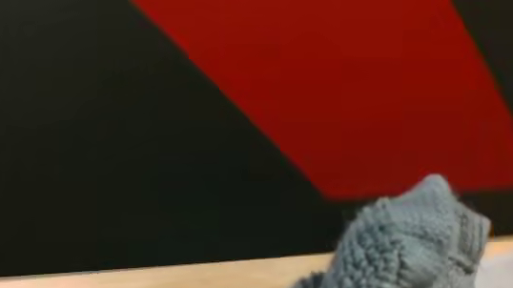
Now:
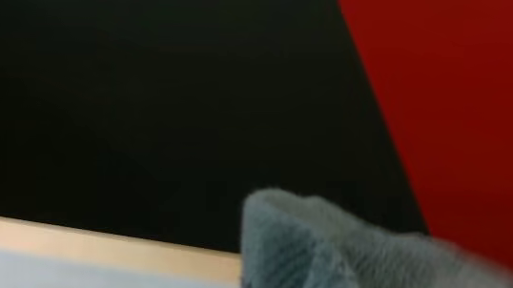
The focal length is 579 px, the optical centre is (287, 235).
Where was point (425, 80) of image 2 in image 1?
[229, 15]
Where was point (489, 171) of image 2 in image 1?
[341, 96]
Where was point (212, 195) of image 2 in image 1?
[27, 202]
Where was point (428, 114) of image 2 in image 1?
[253, 51]
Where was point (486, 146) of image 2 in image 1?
[327, 70]
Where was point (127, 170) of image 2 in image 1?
out of view
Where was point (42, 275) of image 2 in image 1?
out of view
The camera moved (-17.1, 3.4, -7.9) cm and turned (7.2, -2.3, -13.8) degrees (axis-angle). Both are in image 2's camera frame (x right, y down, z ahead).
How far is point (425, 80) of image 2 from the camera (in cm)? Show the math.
Match in image 1: (229, 15)
Lens distortion: small
Corrected for the turn = (229, 15) rotated by (-7.2, 2.3, 13.8) degrees = (297, 90)
Parallax in x = 297 − 425 = -128 px
Pixels from centre = 297 − 287 = 10 px
Depth = (focal length × move right − pixels from centre × move ahead) ÷ parallax = (579 × (-17.1) − 10 × (-7.9)) ÷ (-128) = (-9900.9 − (-79)) ÷ (-128) = -9821.9 ÷ (-128) = 76.7 cm
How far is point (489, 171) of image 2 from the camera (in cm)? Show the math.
Match in image 1: (341, 96)
Lens distortion: small
Corrected for the turn = (341, 96) rotated by (-7.2, 2.3, 13.8) degrees = (386, 189)
Parallax in x = 386 − 489 = -103 px
Pixels from centre = 386 − 287 = 99 px
Depth = (focal length × move right − pixels from centre × move ahead) ÷ parallax = (579 × (-17.1) − 99 × (-7.9)) ÷ (-103) = (-9900.9 − (-782.1)) ÷ (-103) = -9118.8 ÷ (-103) = 88.5 cm
